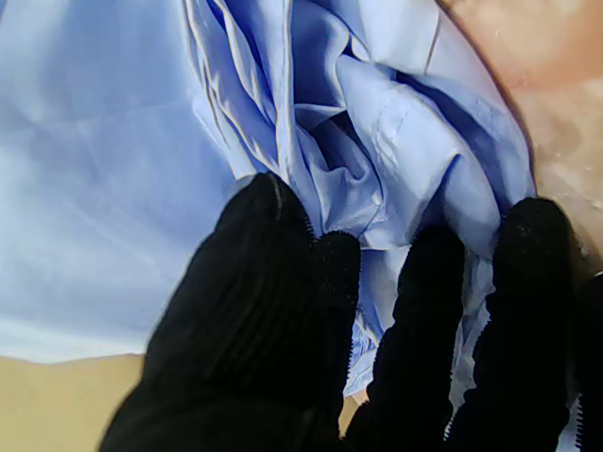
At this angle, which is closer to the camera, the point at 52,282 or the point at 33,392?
the point at 52,282

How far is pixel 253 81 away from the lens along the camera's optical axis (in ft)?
0.47

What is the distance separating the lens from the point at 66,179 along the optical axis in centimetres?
17.5

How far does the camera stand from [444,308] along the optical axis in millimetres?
125

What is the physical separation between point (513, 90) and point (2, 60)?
154 millimetres

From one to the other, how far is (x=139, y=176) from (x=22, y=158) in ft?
0.12

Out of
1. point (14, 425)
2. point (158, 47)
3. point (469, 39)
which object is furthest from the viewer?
point (14, 425)

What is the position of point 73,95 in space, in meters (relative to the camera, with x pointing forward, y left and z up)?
(0.164, 0.075, 0.043)

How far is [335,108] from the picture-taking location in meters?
0.14

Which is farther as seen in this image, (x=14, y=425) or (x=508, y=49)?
(x=14, y=425)

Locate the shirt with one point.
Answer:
[344, 120]

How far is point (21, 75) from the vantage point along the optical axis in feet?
0.52

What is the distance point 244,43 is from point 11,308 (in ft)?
0.46

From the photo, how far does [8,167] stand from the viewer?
6.77 inches

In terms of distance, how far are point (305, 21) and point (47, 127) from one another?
0.318 feet

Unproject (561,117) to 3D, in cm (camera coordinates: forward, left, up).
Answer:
(10.2, -6.0, 2.5)

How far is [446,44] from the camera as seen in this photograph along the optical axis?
0.380 feet

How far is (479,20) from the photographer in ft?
0.37
